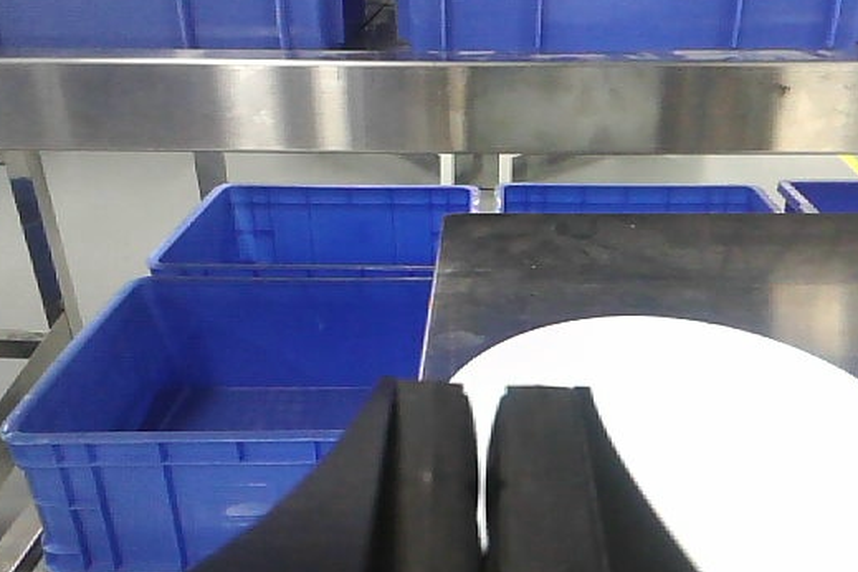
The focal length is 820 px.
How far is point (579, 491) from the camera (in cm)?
8.8
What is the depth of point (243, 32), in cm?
54.7
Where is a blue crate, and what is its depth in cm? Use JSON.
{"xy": [197, 402], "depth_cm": 106.5}
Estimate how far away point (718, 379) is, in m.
0.365
